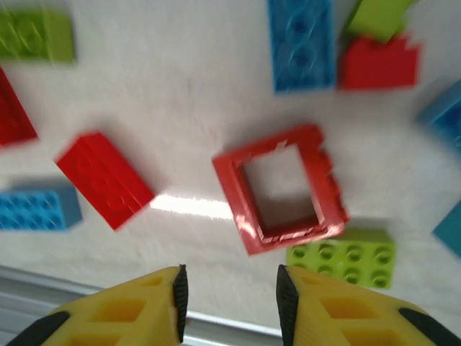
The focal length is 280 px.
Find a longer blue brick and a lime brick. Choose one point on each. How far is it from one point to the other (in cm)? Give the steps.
Longer blue brick: at (303, 40), depth: about 14.2 cm
Lime brick: at (359, 257), depth: about 17.0 cm
Offset in the image plane: about 12.5 cm
Depth offset = 17.0 - 14.2 = 2.8 cm
Straight-line distance = sqrt(offset in the image plane^2 + depth offset^2) = sqrt(12.5^2 + 2.8^2) = 12.8 cm
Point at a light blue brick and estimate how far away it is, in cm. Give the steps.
Pixel: (44, 209)
Edge pixels: (38, 189), (41, 230)
Size in pixels = sqrt((41 - 38)^2 + (230 - 189)^2) = 41 px
Actual size: about 3.1 cm
Depth = focal length * actual size / size in pixels = 280 * 3.1 / 41 = 21.2 cm
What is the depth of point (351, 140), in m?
0.171
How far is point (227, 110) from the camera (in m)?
0.181
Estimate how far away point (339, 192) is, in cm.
15.5
